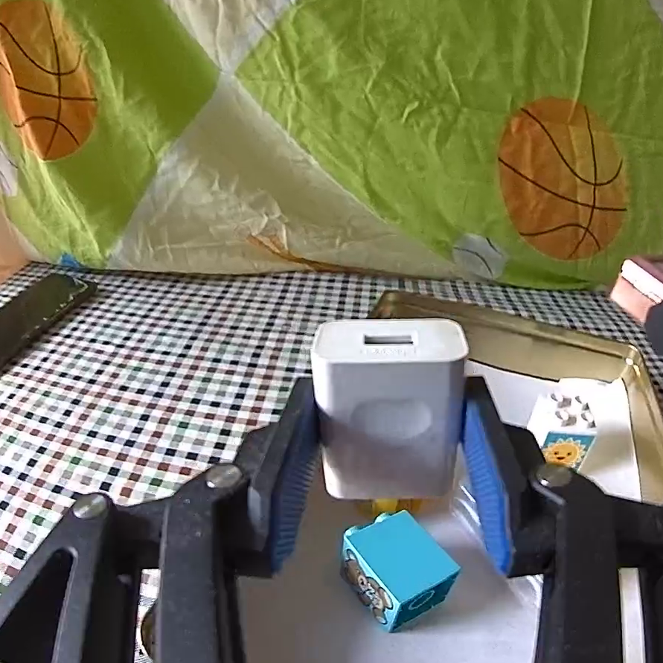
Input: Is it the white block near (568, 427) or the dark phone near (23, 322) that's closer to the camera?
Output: The white block.
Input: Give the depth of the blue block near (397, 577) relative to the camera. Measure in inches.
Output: 5.7 inches.
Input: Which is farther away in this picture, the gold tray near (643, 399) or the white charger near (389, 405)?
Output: The gold tray.
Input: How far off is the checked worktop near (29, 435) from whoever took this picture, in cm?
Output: 20.7 centimetres.
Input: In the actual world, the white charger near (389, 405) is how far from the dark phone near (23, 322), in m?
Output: 0.370 metres.
